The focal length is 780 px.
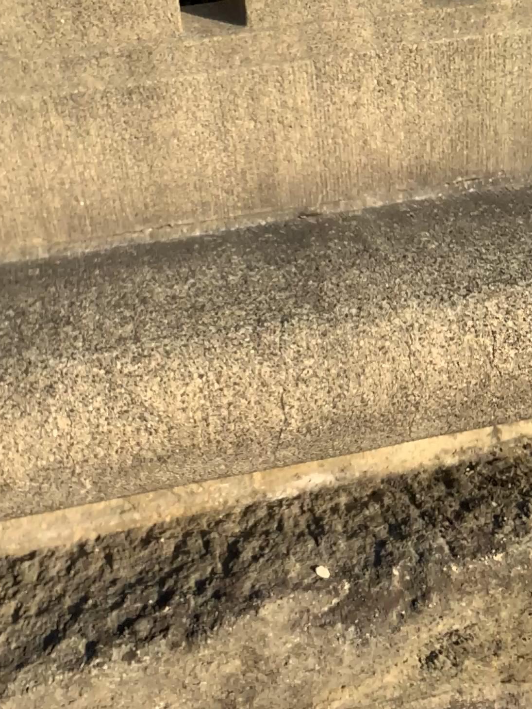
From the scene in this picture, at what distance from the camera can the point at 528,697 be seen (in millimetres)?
1124

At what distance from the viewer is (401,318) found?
69 cm

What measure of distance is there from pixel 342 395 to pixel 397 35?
0.40 metres

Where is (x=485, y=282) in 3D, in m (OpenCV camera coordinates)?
(0.20, -0.07, 0.73)

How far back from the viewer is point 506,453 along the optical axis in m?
0.91

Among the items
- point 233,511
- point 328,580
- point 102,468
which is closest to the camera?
point 102,468

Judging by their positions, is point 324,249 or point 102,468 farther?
point 324,249

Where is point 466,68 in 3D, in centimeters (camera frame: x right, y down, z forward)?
(21, -31, 83)

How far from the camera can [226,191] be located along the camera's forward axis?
2.75 feet

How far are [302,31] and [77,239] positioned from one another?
0.32 m

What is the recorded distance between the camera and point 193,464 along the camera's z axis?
674mm

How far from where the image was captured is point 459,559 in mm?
794

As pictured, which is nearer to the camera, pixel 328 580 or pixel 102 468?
pixel 102 468

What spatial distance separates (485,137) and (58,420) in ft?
1.84

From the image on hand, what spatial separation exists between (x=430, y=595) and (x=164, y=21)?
2.07 ft

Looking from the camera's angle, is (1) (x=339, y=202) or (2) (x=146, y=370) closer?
(2) (x=146, y=370)

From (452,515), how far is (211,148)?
0.46 m

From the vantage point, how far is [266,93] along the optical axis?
2.61ft

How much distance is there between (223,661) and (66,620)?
16cm

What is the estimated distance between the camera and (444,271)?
2.44 feet

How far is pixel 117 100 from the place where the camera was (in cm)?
77

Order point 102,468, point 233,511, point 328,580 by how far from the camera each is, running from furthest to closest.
point 233,511 > point 328,580 > point 102,468

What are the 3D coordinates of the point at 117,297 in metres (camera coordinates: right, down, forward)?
(-0.14, -0.05, 0.74)
